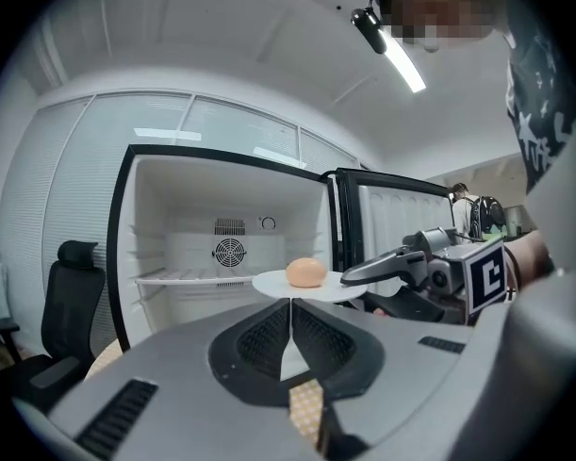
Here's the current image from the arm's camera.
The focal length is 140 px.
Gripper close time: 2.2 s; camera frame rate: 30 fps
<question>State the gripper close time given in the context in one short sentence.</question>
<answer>The gripper close time is 2.2 s.</answer>
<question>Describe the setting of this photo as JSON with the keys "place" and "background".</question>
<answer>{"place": "indoor room that looks like an office or lab", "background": "glass partition panels with blinds and a white ceiling"}</answer>
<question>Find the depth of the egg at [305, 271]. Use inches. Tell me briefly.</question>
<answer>About 7.3 in from the camera.</answer>
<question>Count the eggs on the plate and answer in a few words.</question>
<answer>One egg.</answer>
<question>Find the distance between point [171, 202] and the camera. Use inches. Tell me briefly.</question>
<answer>Point [171, 202] sits about 11.3 in away.</answer>
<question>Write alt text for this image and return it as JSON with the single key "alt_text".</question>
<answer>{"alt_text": "Wide-angle gripper view of an egg on a white plate in front of an open, mostly empty small fridge, with another gripper at the plate's edge"}</answer>
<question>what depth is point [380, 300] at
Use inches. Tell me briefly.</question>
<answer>The depth is 5.6 in.</answer>
